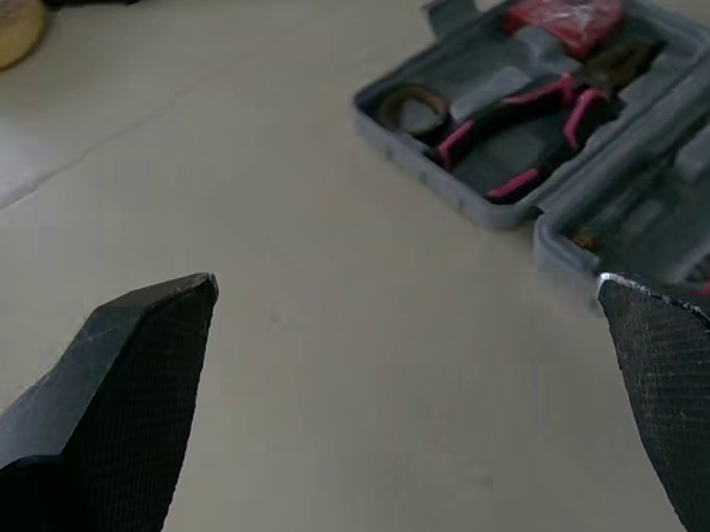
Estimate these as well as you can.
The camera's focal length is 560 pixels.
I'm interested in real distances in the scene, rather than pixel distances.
The straight-line distance between the spot at pixel (291,334) and the spot at pixel (416,43) is 22 cm.
Along the camera's viewing axis, the spot at pixel (638,183) is 27 cm out.
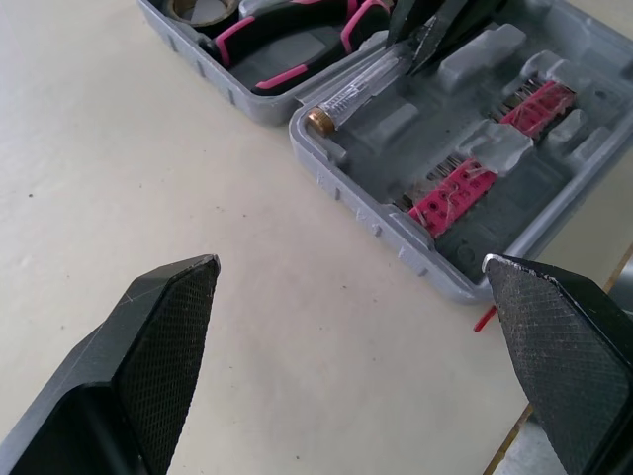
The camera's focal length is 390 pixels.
The straight-line distance between the spot at pixel (601,26) and the spot at pixel (67,18) is 31 cm.
Along the camera's viewing axis, the spot at pixel (61,46) is 21 cm out.
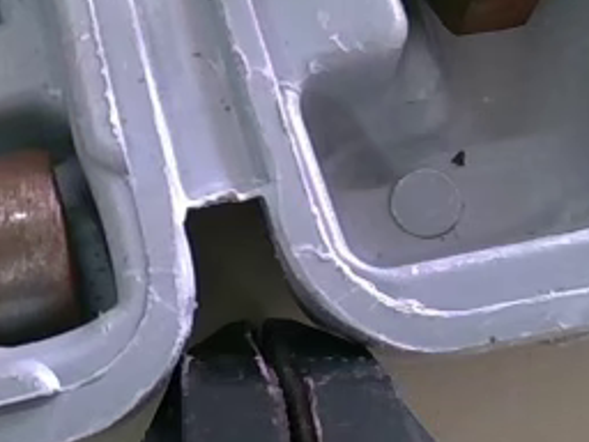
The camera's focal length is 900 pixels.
The straight-line distance between the spot at pixel (93,215) and the spot at pixel (19,256) is 1 cm.
Along the camera's viewing axis, the spot at pixel (392,247) is 10 cm out.
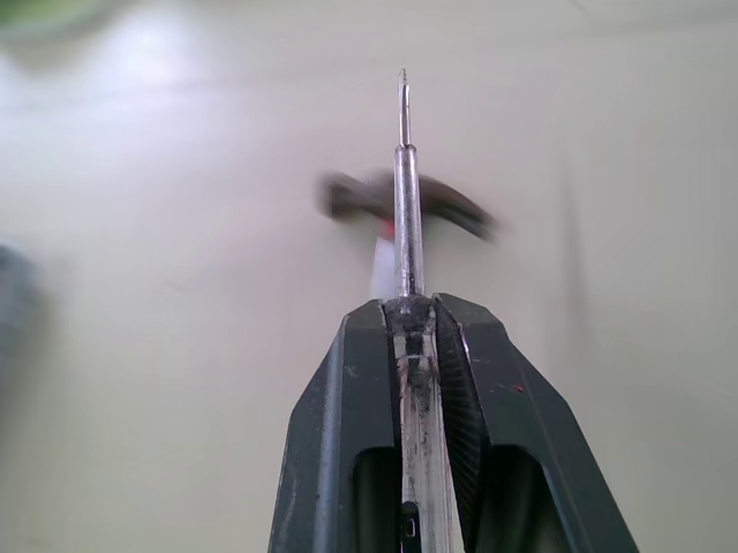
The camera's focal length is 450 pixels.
The straight-line distance between the spot at pixel (575,188) and the spot at pixel (571,264) is 4 cm.
Along the camera's viewing axis, the spot at pixel (376,254) is 19 cm out.
